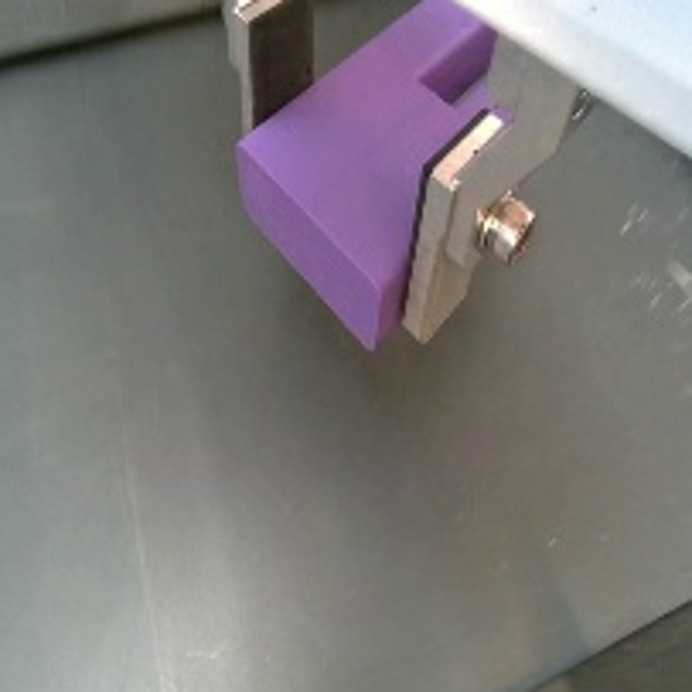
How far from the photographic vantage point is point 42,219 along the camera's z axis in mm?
201

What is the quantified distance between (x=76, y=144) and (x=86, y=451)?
0.110 m

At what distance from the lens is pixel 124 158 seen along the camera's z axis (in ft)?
0.714

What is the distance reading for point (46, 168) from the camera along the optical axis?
21.2cm

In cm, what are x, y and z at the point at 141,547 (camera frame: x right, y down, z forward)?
(-6.0, 4.4, 15.3)

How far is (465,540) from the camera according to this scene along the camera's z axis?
0.531ft

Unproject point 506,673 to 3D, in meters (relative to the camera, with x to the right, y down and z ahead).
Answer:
(0.043, 0.066, 0.148)

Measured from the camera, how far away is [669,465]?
0.581ft

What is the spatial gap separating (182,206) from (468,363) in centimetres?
11.9

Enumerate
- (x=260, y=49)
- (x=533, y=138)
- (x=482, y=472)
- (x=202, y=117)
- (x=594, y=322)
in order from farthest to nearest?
1. (x=202, y=117)
2. (x=594, y=322)
3. (x=482, y=472)
4. (x=260, y=49)
5. (x=533, y=138)

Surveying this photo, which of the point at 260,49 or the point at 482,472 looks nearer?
the point at 260,49

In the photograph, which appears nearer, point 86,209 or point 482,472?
point 482,472

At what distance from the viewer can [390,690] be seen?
0.471 ft

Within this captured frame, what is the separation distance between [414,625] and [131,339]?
0.380ft

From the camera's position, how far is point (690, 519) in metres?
0.170

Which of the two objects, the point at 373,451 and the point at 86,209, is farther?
the point at 86,209

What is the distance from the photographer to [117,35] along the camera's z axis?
9.85 inches

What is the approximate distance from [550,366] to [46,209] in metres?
0.196

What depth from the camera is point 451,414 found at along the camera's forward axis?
0.179 m

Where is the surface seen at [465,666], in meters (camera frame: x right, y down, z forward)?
(0.032, 0.065, 0.148)

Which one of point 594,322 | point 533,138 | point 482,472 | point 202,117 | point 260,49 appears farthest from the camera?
point 202,117

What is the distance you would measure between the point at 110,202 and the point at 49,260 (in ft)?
0.096
